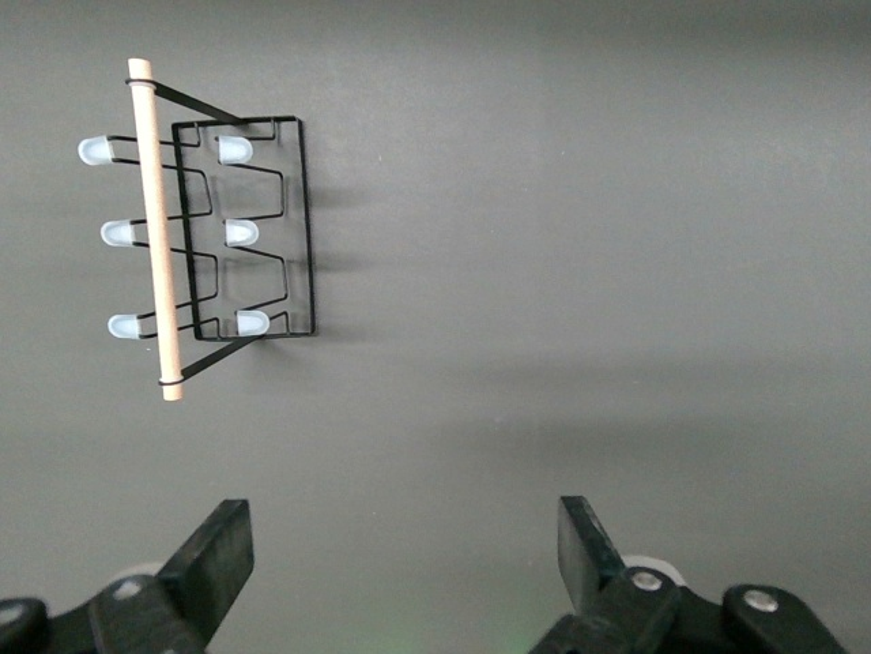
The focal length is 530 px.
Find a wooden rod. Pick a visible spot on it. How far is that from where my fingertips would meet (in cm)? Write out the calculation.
Where the fingertips would meet: at (406, 532), depth ≈ 16.4 cm
Wooden rod: at (155, 226), depth ≈ 35.6 cm
Forward = object depth − fingertip depth = 35.6 − 16.4 = 19.2 cm
Right of the fingertips ≈ -18.2 cm
Down from the fingertips ≈ -13.4 cm
Total distance = √(forward² + right² + down²) = √(19.2² + (-18.2)² + (-13.4)²) = 29.7 cm
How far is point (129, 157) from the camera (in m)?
0.548
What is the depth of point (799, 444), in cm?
58.5
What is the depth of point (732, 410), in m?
0.580
